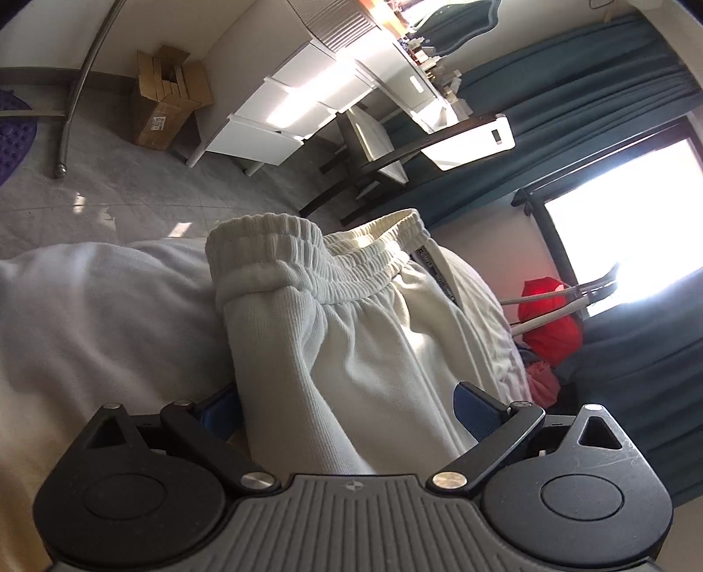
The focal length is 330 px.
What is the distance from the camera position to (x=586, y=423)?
0.074 metres

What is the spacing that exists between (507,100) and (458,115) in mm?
438

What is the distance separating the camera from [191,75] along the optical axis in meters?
0.814

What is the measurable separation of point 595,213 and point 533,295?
73.7cm

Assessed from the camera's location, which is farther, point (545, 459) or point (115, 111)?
point (115, 111)

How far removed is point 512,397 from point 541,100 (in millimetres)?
1672

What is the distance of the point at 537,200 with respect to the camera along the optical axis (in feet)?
5.168

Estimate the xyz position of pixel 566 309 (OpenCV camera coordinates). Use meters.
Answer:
(0.826, 0.008, 1.081)

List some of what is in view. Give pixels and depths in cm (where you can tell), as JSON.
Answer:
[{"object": "cardboard box", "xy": [167, 101], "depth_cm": 71.5}, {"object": "chair", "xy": [393, 154], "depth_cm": 114.3}, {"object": "elastic waistband", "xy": [281, 246]}]

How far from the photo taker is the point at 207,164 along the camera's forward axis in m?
1.048

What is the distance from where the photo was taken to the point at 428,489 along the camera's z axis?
0.198ft

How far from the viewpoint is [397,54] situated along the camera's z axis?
782 millimetres

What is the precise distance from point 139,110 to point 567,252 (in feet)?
6.951

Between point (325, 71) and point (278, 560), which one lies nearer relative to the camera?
point (278, 560)

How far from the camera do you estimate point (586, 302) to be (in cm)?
103.6

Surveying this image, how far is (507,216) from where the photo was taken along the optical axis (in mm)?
1631

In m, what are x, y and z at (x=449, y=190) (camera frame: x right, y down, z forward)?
(0.522, -0.641, 1.659)

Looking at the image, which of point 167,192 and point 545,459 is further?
point 167,192
